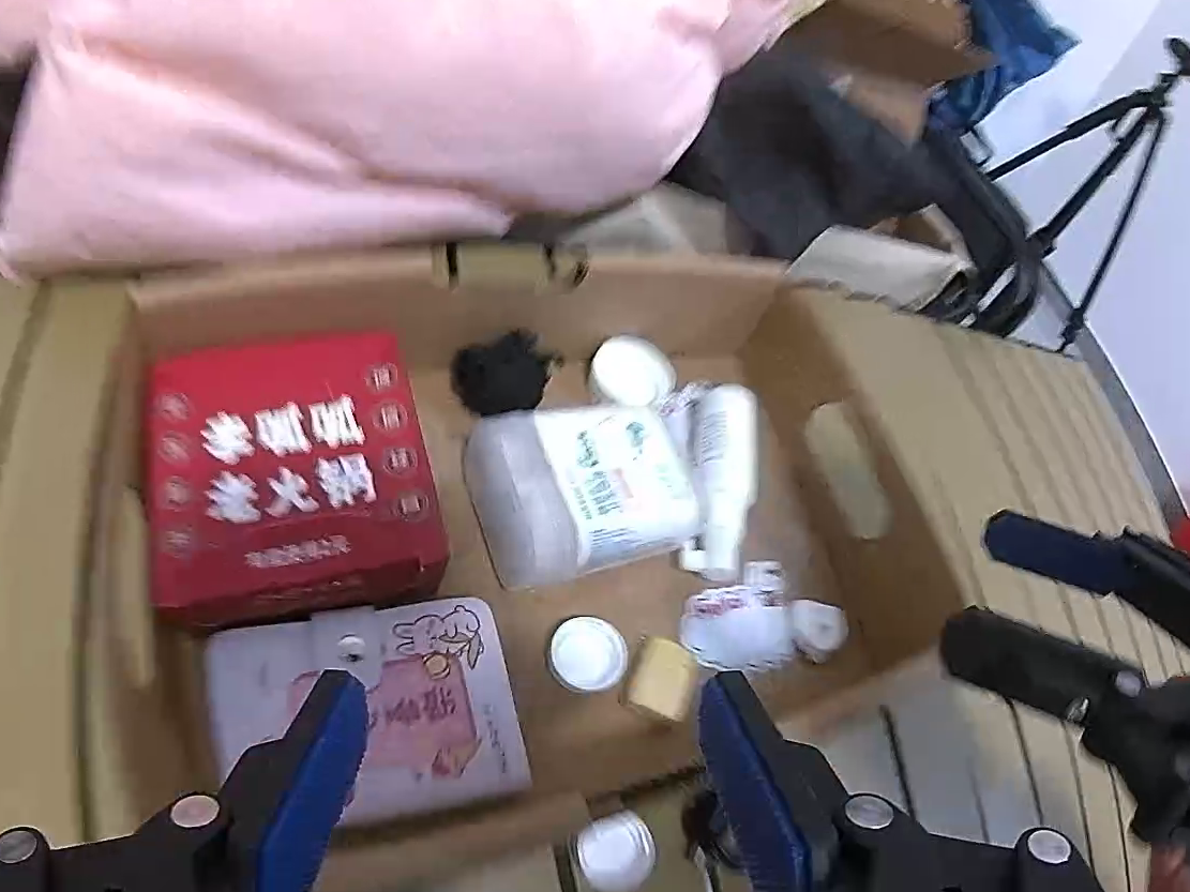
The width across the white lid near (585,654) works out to 3.2 cm.
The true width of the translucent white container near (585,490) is 8.5 cm.
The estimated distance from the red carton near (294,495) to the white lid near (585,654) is 12.3 cm.
